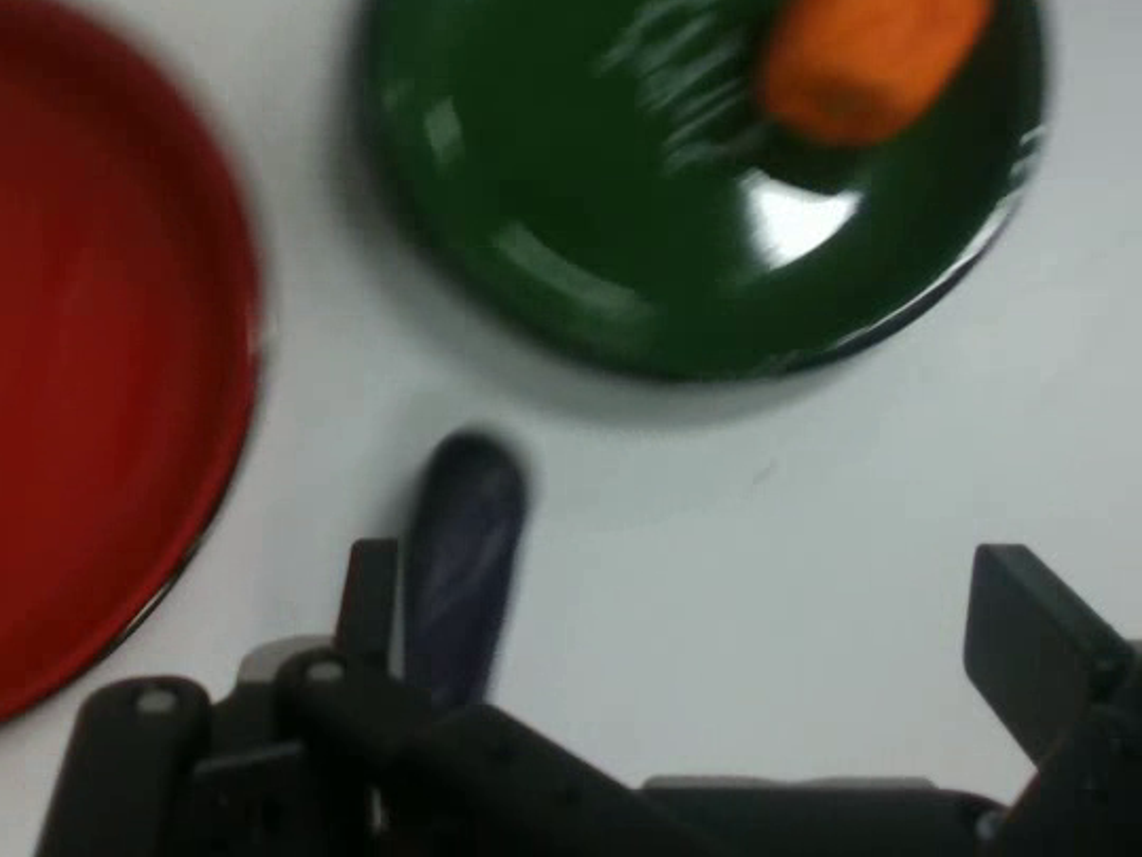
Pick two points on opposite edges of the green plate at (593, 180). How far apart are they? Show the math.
Physical size ≈ 22.3 cm
Edge pixels: (362, 112), (1045, 112)
Size in pixels = 1045 - 362 = 683 px
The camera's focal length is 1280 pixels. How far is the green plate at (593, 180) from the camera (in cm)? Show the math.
Distance = focal length · physical size / size in pixels = 1280 · 22.3 / 683 = 41.8 cm
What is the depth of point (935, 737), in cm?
39.8
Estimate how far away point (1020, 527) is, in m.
0.414
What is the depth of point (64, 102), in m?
0.435
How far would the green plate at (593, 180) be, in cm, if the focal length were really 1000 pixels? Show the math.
Distance = focal length · physical size / size in pixels = 1000 · 22.3 / 683 = 32.7 cm
